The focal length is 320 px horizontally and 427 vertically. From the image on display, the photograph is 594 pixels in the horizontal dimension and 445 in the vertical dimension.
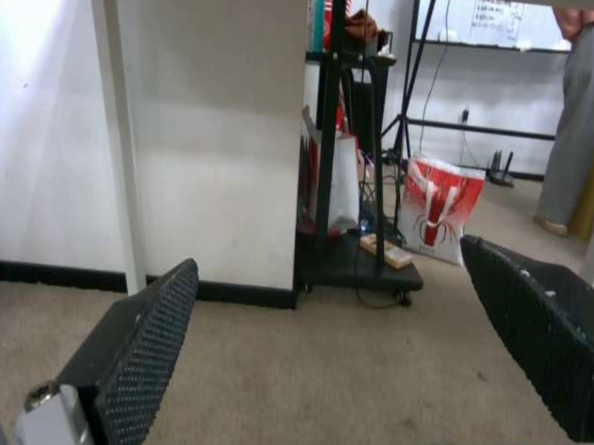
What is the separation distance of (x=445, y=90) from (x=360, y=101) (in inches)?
30.99

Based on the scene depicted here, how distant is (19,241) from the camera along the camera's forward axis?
0.917m

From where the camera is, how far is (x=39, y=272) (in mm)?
937

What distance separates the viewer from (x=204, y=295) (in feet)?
3.104

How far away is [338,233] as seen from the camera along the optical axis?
1.210 meters

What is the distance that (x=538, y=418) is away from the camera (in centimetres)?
69.8

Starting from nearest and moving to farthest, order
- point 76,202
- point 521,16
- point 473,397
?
point 473,397, point 76,202, point 521,16

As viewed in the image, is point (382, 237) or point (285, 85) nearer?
point (285, 85)

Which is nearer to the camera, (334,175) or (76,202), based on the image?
(76,202)

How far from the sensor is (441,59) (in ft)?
8.949

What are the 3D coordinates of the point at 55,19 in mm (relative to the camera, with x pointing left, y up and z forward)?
(573, 362, 766)

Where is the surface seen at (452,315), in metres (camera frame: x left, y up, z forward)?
(-0.504, -0.226, 1.010)

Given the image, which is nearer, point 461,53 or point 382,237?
point 382,237

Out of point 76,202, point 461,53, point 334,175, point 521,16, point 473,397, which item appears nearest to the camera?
point 473,397

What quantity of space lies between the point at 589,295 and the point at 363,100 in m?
2.799

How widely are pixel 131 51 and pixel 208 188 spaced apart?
1.007 ft

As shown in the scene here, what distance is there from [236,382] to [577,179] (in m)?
2.071

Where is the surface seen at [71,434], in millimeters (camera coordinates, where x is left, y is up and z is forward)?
(44, -31, 61)

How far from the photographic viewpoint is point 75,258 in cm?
93.1

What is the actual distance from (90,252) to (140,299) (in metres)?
1.001

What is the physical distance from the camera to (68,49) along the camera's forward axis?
783mm

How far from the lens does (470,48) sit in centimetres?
270.0

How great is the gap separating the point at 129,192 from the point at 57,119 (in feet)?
0.845
